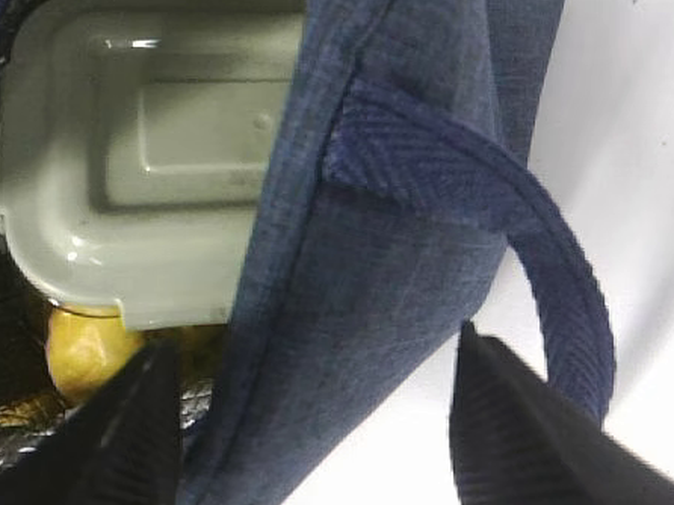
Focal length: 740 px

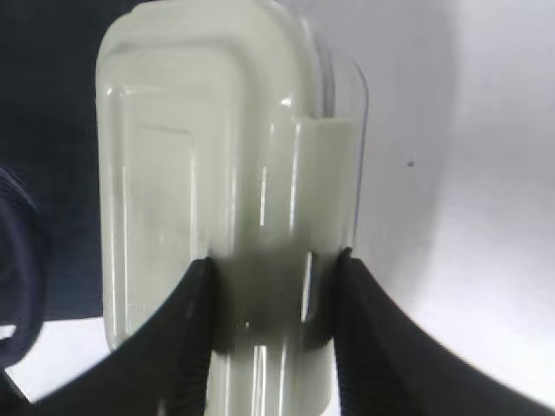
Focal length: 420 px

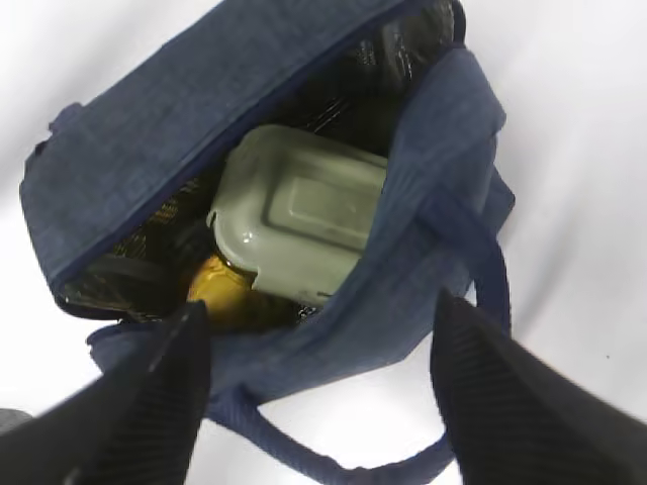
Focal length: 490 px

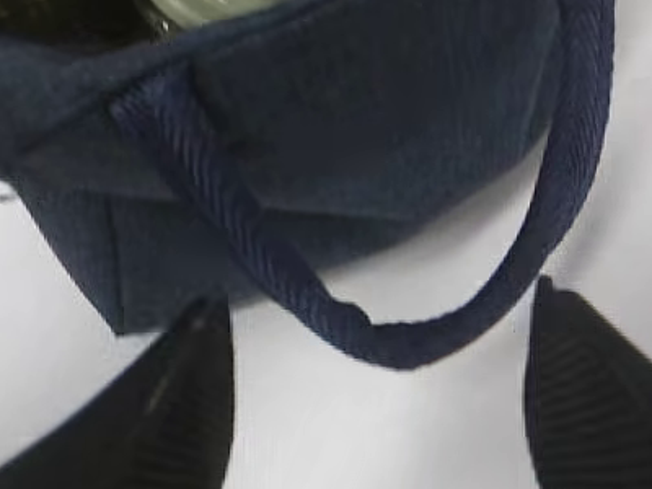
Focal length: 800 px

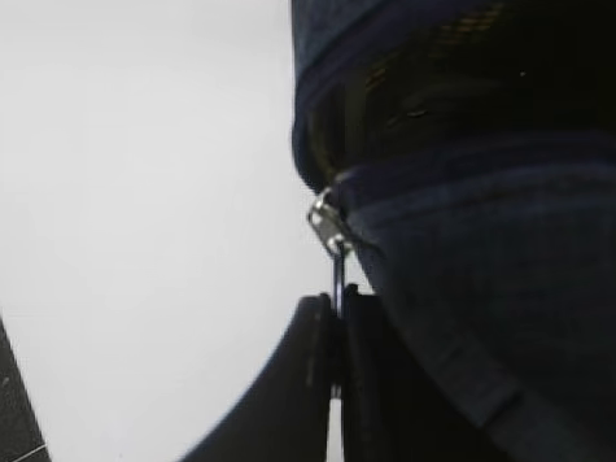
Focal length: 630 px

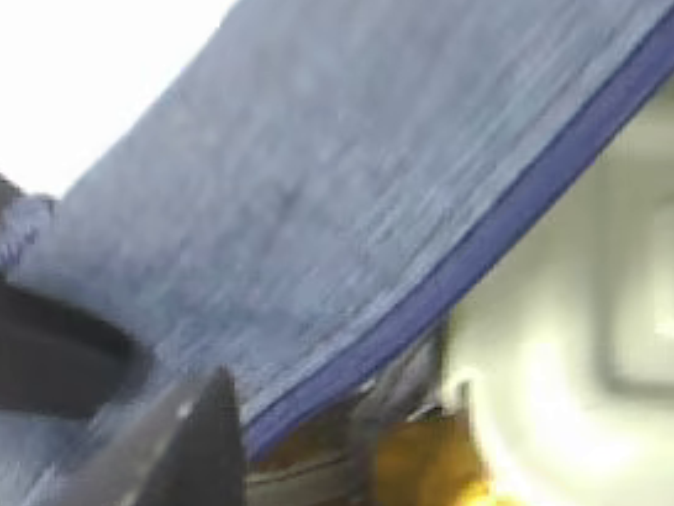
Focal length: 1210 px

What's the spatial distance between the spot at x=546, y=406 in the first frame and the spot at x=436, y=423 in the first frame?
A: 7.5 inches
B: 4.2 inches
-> A
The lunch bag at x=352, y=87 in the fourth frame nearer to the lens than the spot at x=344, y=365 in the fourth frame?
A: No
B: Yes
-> B
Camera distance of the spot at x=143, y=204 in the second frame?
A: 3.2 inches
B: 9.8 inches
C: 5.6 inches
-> C
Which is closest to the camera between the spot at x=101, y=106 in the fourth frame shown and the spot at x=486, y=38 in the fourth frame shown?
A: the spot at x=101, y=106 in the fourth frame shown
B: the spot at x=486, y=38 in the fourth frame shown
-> A
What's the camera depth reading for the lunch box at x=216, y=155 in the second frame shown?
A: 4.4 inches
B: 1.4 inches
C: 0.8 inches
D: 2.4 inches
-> A
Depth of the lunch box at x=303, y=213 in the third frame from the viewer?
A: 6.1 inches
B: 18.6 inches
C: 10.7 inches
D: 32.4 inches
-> C
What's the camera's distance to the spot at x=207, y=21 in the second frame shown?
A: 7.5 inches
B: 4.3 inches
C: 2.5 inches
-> B
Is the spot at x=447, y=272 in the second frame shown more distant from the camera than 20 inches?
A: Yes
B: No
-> B
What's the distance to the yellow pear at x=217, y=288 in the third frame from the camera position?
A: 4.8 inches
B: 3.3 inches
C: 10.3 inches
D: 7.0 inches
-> C
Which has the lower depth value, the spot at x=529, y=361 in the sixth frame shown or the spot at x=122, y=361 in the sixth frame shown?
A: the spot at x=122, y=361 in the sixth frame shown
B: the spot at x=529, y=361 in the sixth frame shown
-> A
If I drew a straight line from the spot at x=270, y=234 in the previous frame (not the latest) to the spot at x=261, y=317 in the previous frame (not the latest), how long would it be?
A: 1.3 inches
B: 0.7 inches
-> A
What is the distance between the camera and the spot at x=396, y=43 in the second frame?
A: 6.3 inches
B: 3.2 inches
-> A
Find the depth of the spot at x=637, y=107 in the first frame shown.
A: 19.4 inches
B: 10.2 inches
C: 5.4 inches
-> B
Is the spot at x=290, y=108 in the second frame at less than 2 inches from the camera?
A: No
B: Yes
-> A
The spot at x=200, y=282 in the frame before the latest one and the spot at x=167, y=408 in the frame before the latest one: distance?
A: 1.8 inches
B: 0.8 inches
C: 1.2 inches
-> A
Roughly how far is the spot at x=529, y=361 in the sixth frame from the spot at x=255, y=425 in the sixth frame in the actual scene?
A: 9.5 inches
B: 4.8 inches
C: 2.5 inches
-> C
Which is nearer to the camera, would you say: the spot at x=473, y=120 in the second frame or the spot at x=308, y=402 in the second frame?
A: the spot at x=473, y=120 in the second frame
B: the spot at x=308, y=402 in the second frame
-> B
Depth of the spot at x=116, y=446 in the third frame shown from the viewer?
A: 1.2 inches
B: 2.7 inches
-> B
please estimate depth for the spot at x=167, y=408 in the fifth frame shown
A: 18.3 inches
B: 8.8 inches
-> B
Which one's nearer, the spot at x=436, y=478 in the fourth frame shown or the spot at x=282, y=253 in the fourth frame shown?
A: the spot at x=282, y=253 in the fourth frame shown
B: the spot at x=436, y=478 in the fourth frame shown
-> A
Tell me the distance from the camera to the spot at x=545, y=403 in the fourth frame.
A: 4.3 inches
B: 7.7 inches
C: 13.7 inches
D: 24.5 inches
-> A
